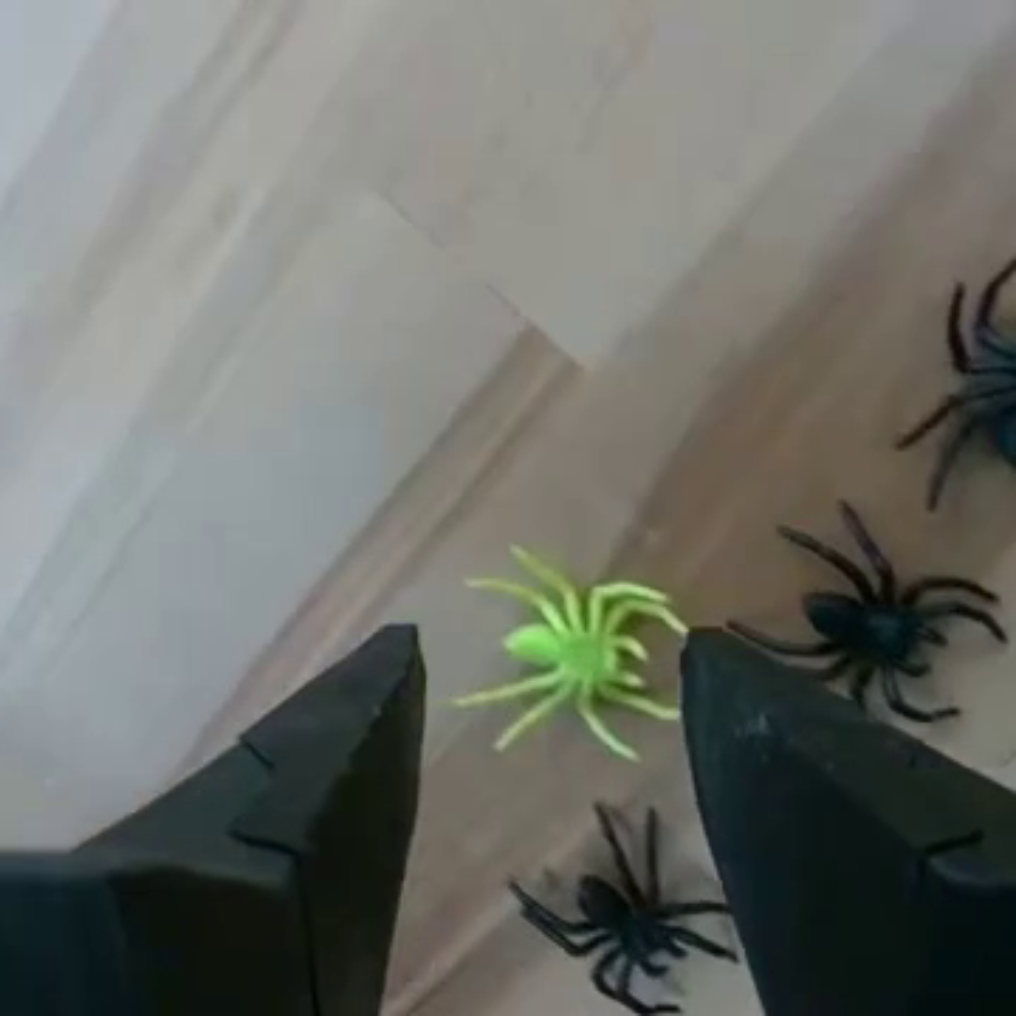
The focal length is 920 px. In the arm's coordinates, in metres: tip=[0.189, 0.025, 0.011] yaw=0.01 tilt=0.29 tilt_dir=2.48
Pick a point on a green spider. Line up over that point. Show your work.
Green spider: at (565, 647)
Where the gripper would land: (588, 617)
Gap right in the picture ≈ -0.003 m
Gap up in the picture ≈ -0.005 m
Picture right, in the arm's axes = (cos(yaw), sin(yaw)) = (cos(0.01), sin(0.01)) = (1.000, 0.010)
Picture up, in the arm's axes = (-sin(yaw), cos(yaw)) = (-0.010, 1.000)
Move = gap right × picture right + gap up × picture up = -0.003 × (1.000, 0.010) + (-0.005) × (-0.010, 1.000) = (-0.003, -0.005) m
Target = tip + move = (0.189, 0.025) + (-0.003, -0.005) = (0.186, 0.020) m
Distance to move = √((-0.003)² + (-0.005)²) = 0.006 m
Lined up already (within 0.02 m)? 0.006 < 0.02, so yes
